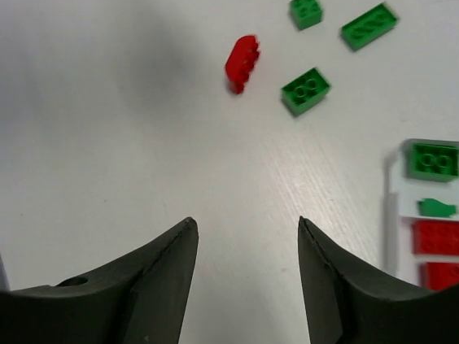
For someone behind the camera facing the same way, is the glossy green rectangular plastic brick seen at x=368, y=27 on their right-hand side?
Yes

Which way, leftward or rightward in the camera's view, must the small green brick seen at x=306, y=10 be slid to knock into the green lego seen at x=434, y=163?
Rightward

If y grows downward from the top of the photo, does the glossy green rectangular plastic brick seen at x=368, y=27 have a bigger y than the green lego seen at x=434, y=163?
No

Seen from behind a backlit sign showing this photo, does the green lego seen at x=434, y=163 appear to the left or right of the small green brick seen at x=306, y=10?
Left

